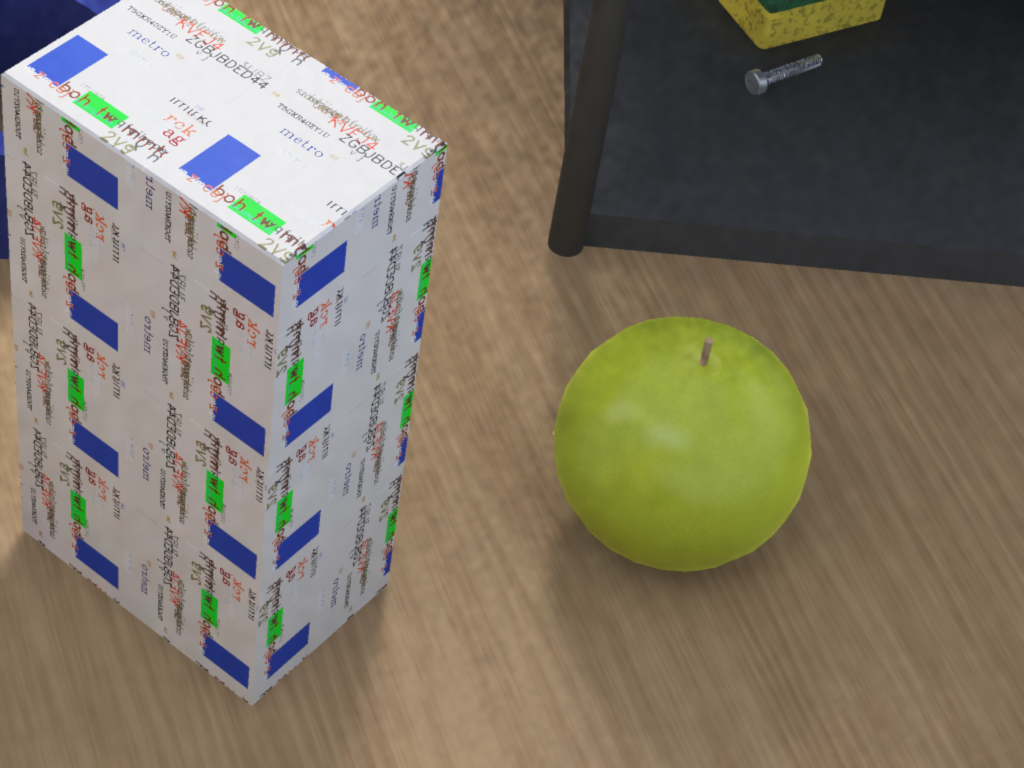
Which is farther out, the bolt @ (x=766, y=78) or the spot at (x=588, y=462)? The bolt @ (x=766, y=78) is more distant.
Camera distance of the box @ (x=214, y=325) in inches? Somewhere near 23.7 in.
Which of the spot at (x=41, y=41) or the spot at (x=208, y=337) is the shorter distance from the camera? The spot at (x=208, y=337), by the look of it.
How far into the scene is the spot at (x=247, y=173), counting from the camera in inches? Roughly 23.2 in from the viewpoint.
Determine the distance from the bolt @ (x=766, y=78) to the box @ (x=214, y=325). I need it in inches. I get 13.8 in.
I'm wondering how far the spot at (x=931, y=343) is from the spot at (x=69, y=114). I need it in inches. Around 14.2 in.
